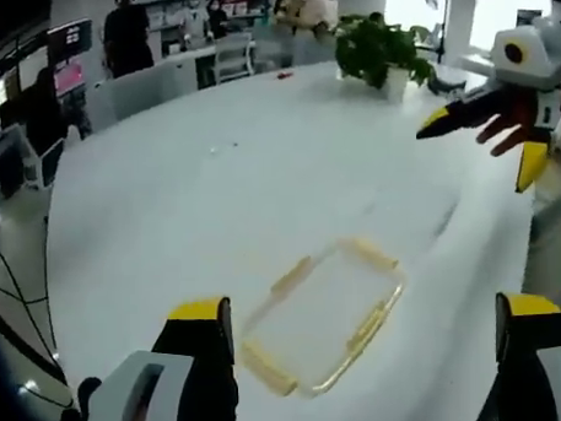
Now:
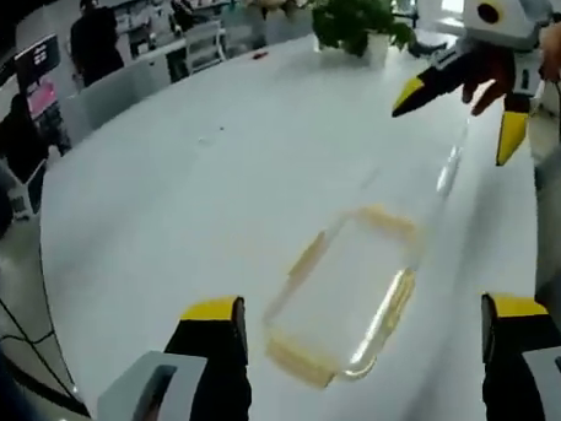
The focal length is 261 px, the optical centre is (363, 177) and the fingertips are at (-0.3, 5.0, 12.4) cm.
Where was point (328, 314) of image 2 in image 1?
[302, 332]
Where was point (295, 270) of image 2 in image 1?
[277, 287]
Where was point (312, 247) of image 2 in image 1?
[294, 270]
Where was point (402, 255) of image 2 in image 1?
[382, 289]
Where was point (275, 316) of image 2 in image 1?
[253, 327]
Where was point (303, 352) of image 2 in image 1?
[272, 362]
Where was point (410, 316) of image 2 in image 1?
[378, 346]
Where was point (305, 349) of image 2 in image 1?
[275, 359]
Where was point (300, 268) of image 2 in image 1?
[282, 285]
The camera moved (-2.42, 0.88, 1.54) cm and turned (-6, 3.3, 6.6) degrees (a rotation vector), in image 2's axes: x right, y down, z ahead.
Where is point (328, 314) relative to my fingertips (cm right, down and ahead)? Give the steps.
Match in image 1: (302, 332)
Lens distortion: too large to triangulate
Depth by eye ≈ 21.9 cm
Right of the camera ≈ -3.3 cm
Down from the camera ≈ 12.9 cm
From the fingertips = (right, down, depth) − fingertips = (-3.3, 12.9, 21.9) − (-0.3, 5.0, 12.4) = (-3.0, 7.9, 9.5) cm
Between the fingers? no
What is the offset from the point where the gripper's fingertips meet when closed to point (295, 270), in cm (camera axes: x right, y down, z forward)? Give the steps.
Match in image 1: (277, 287)
Lens distortion: too large to triangulate
Depth by eye ≈ 22.6 cm
Right of the camera ≈ -6.4 cm
Down from the camera ≈ 8.7 cm
From the fingertips = (right, down, depth) − fingertips = (-6.4, 8.7, 22.6) − (-0.3, 5.0, 12.4) = (-6.1, 3.7, 10.2) cm
Between the fingers? no
